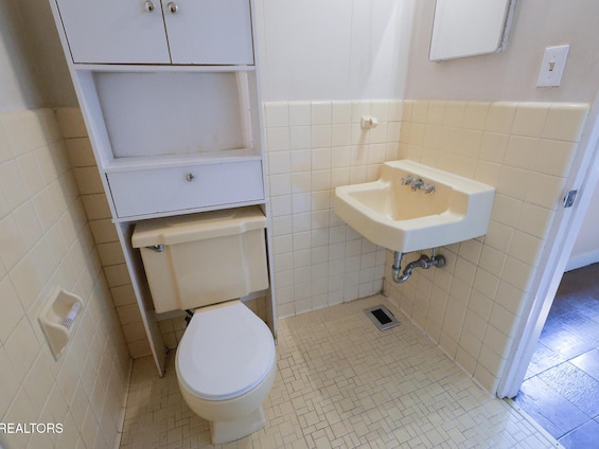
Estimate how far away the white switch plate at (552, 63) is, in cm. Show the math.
Edge pixels: (558, 45), (547, 87)
True span: about 13.3 cm
Span in pixels = sqrt((558 - 547)^2 + (87 - 45)^2) = 43 px
Focal length: about 310 px
Distance = focal length * true span / span in pixels = 310 * 13.3 / 43 = 95.9 cm
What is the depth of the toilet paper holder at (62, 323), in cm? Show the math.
Edge pixels: (80, 297), (53, 356)
True span: about 18.1 cm
Span in pixels = sqrt((80 - 53)^2 + (356 - 297)^2) = 65 px
Distance = focal length * true span / span in pixels = 310 * 18.1 / 65 = 86.3 cm
